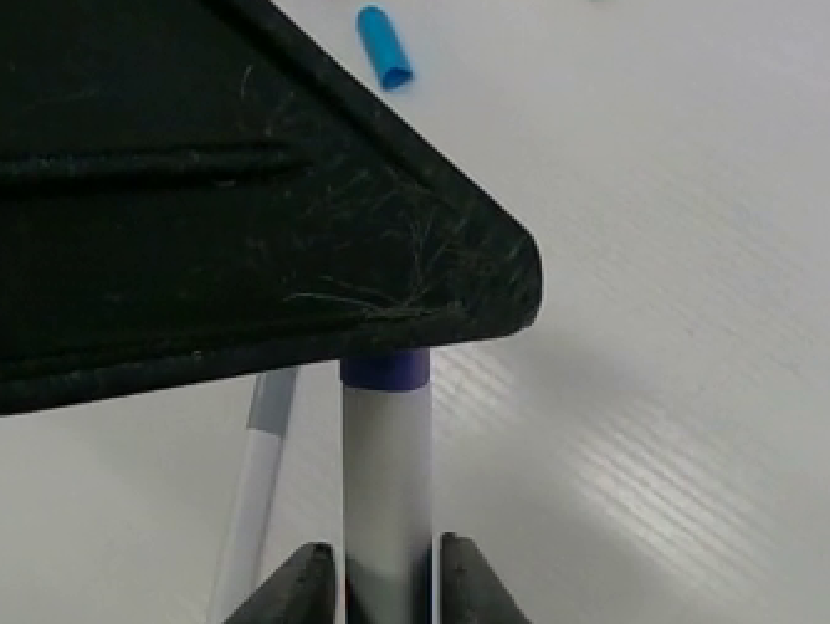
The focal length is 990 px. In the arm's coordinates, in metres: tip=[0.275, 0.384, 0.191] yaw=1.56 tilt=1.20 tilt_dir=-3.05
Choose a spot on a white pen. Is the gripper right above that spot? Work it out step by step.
White pen: at (383, 386)
Going straight down, the gripper lands at: (385, 564)
Gap right in the image ≈ 0.006 m
Gap up in the image ≈ 0.021 m
Image right, in the arm's axes = (cos(yaw), sin(yaw)) = (cos(1.56), sin(1.56)) = (0.011, 1.000)
Image up, in the arm's axes = (-sin(yaw), cos(yaw)) = (-1.000, 0.011)
Move = gap right * image right + gap up * image up = 0.006 * (0.011, 1.000) + 0.021 * (-1.000, 0.011) = (-0.021, 0.006) m
New position = tip + move = (0.275, 0.384) + (-0.021, 0.006) = (0.254, 0.390) m
Length of the move = sqrt((-0.021)^2 + 0.006^2) = 0.022 m
Lined up (within 0.02 m)? 0.022 >= 0.02, so no
